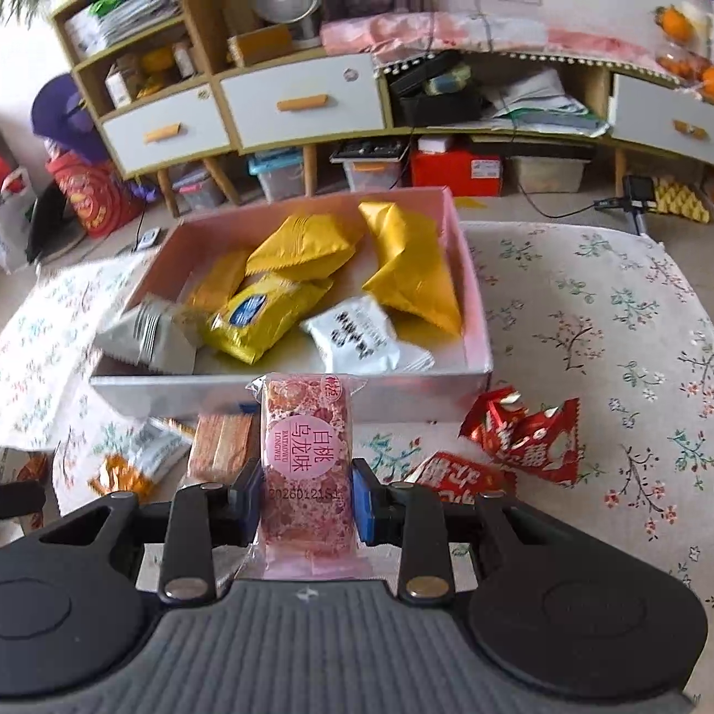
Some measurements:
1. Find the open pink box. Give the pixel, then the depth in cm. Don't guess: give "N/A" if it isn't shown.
(472,286), 23.2 centimetres
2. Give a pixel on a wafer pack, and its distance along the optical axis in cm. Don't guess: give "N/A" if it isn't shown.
(222,445), 22.6 centimetres
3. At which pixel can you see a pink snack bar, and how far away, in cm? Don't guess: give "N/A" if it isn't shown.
(308,440), 13.1 centimetres
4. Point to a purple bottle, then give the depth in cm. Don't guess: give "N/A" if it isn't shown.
N/A
